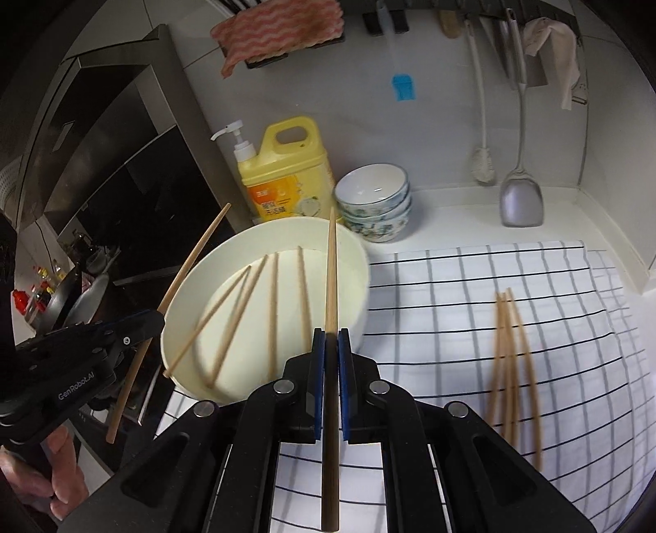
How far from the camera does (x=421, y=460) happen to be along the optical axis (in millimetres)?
48

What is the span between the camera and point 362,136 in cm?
37.4

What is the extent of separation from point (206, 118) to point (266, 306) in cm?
37.0

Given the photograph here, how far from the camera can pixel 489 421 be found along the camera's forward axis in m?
0.186

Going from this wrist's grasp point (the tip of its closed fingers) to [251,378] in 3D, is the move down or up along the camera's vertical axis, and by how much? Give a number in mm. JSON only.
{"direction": "down", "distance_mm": 80}

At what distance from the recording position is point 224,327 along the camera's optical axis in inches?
13.40

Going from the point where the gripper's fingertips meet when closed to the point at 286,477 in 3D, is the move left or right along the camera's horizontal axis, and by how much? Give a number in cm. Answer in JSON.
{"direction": "left", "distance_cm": 4.5}

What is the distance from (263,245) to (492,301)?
36.2cm

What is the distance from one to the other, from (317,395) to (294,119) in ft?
1.173

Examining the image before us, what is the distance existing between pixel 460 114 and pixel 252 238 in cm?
41.3

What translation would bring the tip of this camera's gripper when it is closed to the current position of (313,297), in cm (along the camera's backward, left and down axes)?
(-20.6, 2.3, -1.3)

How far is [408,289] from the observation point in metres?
0.332

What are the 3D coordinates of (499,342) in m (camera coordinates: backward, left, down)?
(-0.239, -0.197, 0.072)

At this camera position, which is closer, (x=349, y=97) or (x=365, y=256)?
(x=365, y=256)

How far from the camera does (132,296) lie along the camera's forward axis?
55.2cm

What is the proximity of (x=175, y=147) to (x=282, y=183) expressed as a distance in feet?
0.680

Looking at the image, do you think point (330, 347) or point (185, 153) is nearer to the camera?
point (330, 347)

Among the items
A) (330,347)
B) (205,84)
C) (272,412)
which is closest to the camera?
(272,412)

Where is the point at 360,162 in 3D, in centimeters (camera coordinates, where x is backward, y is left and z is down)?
(-41.1, -5.4, -20.7)

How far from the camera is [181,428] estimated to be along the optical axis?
0.055 metres

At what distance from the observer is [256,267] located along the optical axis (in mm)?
412

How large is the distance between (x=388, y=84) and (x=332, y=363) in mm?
403

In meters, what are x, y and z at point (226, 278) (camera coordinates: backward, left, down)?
(-0.410, 0.178, -0.003)

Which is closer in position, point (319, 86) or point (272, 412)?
point (272, 412)

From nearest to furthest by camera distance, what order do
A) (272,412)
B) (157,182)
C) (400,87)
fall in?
(272,412) → (400,87) → (157,182)

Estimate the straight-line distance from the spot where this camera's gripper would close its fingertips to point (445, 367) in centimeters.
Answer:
18.1

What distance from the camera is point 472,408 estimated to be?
0.668ft
